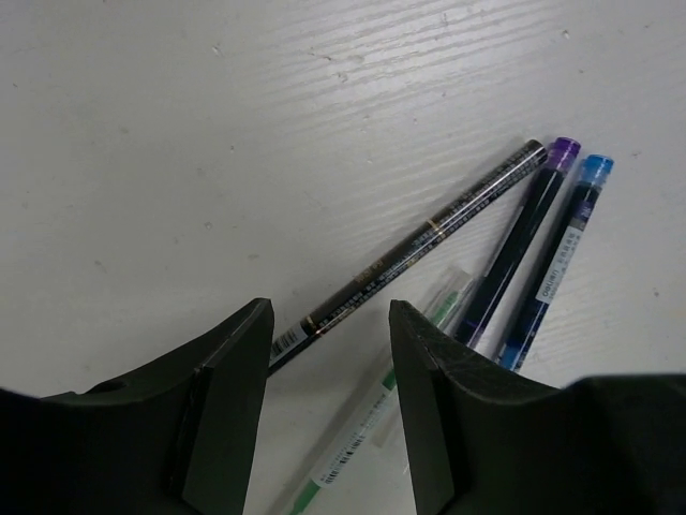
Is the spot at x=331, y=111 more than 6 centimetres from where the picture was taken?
yes

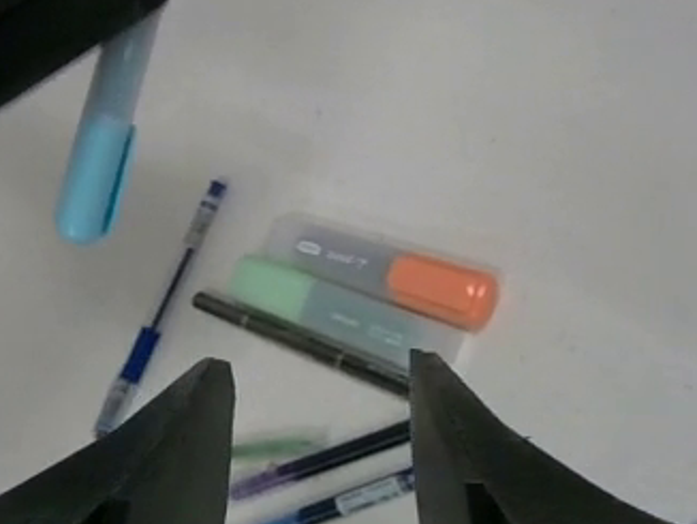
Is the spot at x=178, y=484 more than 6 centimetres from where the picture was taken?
yes

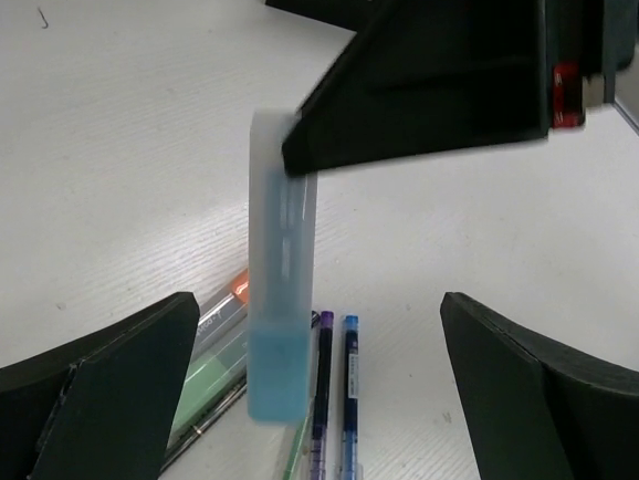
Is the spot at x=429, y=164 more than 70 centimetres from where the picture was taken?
no

